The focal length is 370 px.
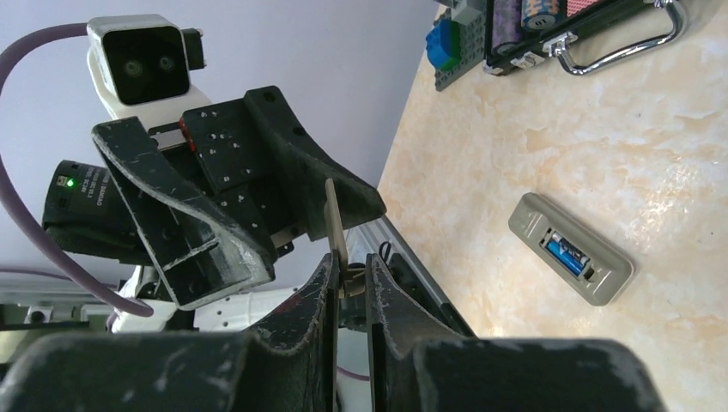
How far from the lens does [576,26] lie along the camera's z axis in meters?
0.34

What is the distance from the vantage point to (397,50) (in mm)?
694

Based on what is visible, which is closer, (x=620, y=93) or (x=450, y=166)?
(x=620, y=93)

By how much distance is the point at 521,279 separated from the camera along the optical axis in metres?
0.41

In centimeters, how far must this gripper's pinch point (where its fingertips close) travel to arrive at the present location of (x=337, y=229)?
1.5

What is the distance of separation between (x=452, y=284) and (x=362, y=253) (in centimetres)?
29.1

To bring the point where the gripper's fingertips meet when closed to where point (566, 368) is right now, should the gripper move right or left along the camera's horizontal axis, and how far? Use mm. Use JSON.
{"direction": "right", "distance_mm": 22}

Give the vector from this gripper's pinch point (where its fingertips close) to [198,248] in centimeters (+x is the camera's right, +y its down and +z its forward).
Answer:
(-7.5, -0.1, 2.7)

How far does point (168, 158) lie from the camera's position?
204 mm

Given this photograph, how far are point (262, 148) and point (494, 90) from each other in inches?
14.55

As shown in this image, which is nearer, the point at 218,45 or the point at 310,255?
the point at 218,45

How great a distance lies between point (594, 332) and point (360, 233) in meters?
0.53

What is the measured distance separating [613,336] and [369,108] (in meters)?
0.56

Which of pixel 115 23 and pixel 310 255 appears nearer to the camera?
pixel 115 23

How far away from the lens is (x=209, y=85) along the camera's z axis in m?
0.62

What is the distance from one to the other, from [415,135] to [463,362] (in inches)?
25.40

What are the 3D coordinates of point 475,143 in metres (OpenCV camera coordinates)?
(0.153, -0.089, 0.511)

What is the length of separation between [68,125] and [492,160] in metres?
0.66

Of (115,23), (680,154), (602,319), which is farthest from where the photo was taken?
(602,319)

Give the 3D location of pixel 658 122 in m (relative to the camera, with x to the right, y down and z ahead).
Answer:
(0.246, -0.072, 0.306)

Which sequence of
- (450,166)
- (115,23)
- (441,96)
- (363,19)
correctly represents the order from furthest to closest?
(363,19), (441,96), (450,166), (115,23)

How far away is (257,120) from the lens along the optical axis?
22.4 cm

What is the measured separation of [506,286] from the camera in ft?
1.42

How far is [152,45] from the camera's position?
0.663 feet

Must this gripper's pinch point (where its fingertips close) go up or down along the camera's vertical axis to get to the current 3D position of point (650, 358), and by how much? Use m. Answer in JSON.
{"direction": "down", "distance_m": 0.099}

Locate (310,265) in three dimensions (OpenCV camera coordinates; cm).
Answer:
(-12.6, 13.4, 87.1)

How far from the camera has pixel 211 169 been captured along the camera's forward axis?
8.15 inches
